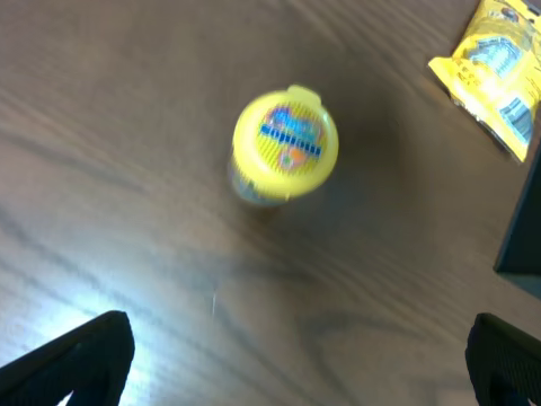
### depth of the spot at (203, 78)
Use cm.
about 28.0cm

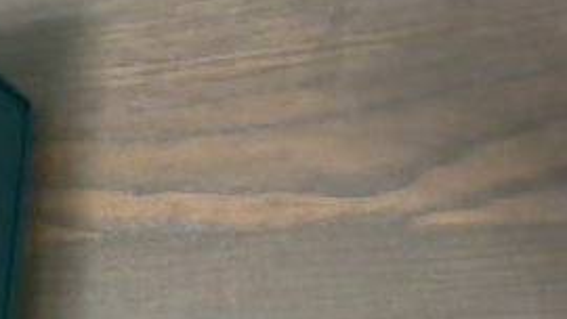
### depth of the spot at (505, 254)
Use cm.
about 28.0cm

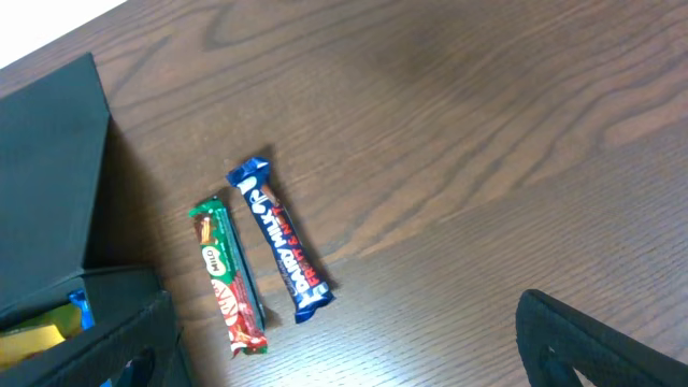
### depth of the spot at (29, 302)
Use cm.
about 26.8cm

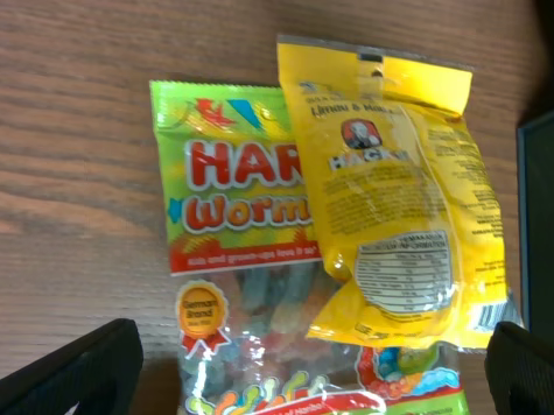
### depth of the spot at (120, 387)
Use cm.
about 9.1cm

